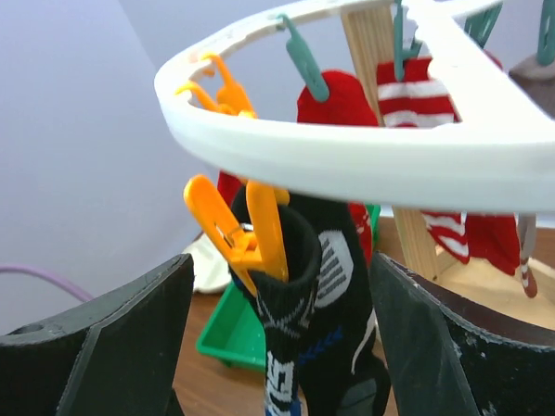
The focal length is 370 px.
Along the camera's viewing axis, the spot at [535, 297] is 0.51 meters out.
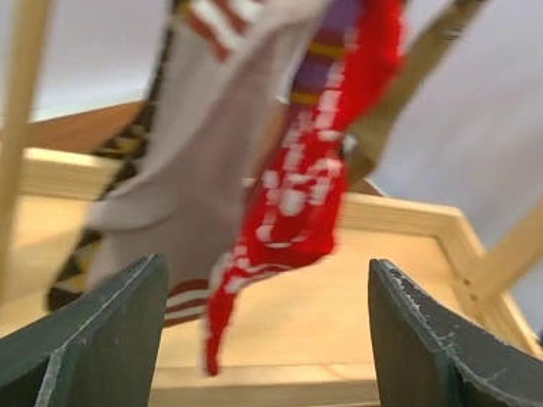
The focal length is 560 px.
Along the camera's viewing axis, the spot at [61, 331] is 0.10 meters out.
